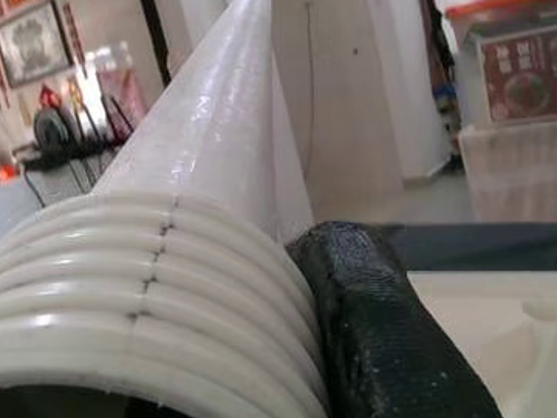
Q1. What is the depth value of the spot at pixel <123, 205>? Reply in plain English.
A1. It's about 6.9 centimeters away.

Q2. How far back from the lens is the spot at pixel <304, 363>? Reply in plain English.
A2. Somewhere near 6.4 centimeters.

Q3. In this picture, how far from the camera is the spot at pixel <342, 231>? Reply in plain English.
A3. About 8.8 centimeters.

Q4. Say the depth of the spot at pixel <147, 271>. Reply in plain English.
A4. 6.0 centimeters, roughly.

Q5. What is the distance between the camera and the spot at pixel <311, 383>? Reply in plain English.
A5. Roughly 6.4 centimeters from the viewpoint.

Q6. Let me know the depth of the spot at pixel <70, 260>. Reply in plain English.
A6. The depth is 6.1 centimeters.

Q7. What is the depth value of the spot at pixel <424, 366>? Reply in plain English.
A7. I'd say 6.2 centimeters.

